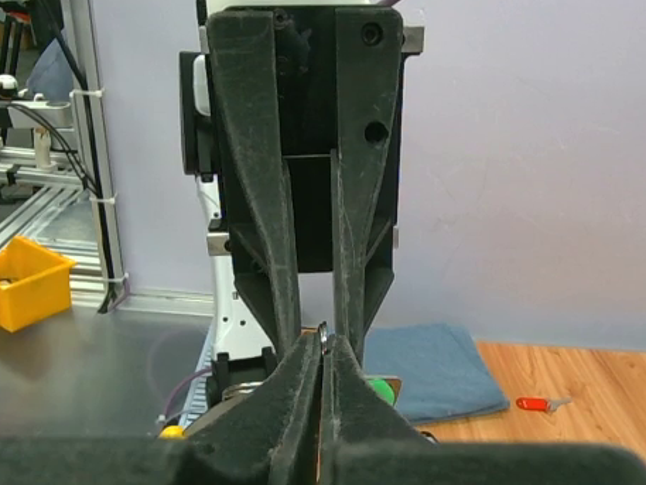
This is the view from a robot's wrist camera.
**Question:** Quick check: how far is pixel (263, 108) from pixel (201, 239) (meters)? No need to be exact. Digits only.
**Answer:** 0.72

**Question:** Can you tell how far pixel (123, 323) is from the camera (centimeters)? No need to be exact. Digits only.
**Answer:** 86

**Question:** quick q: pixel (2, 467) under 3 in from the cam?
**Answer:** yes

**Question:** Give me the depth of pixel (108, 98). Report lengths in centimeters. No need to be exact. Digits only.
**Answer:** 78

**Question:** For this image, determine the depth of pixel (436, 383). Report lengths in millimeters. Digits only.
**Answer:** 764

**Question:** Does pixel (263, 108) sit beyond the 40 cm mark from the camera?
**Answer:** no

